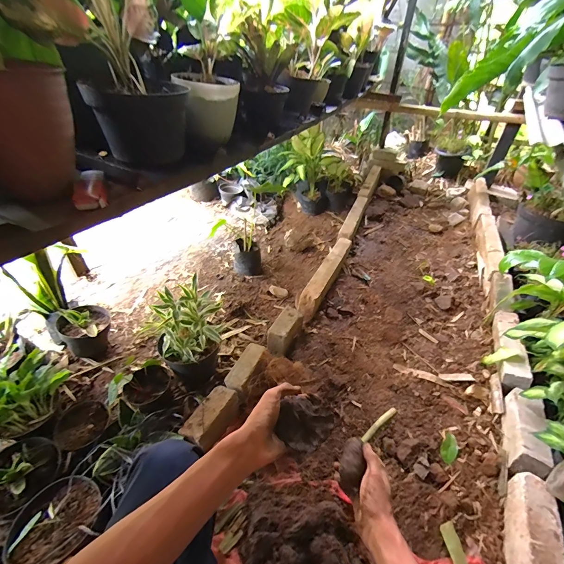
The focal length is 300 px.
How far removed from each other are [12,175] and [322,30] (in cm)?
114.7

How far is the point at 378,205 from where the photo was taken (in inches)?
86.10

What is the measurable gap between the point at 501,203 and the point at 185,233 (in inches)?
89.63

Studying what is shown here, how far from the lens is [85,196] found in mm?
510

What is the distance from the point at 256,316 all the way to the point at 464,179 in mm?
2169

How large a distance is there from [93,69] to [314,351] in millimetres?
1069

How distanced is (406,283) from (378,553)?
1.32 meters

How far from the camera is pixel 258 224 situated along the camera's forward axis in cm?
193.4

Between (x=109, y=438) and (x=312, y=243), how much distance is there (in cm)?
142.5

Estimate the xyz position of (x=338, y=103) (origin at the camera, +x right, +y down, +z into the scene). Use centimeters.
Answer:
(29.4, -93.3, 155.2)

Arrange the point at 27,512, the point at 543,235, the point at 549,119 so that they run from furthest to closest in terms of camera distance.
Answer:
the point at 543,235 → the point at 549,119 → the point at 27,512

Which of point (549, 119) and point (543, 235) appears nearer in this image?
point (549, 119)

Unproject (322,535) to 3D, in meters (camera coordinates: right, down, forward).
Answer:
(0.094, 0.597, 0.698)

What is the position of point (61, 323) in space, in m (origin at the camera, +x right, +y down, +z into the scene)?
(-0.811, 0.154, 1.091)

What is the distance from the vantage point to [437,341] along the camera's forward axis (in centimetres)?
129.1

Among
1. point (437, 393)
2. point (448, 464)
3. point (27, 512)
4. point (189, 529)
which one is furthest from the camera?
point (437, 393)

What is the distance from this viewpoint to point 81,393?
40.47 inches

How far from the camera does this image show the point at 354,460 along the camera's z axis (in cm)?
50.2

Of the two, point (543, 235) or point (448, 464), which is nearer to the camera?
point (448, 464)

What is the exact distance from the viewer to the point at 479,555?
72.2 cm

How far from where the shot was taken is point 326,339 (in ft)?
4.14

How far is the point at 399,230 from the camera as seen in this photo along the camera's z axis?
1.95m

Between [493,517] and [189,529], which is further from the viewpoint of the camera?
[493,517]
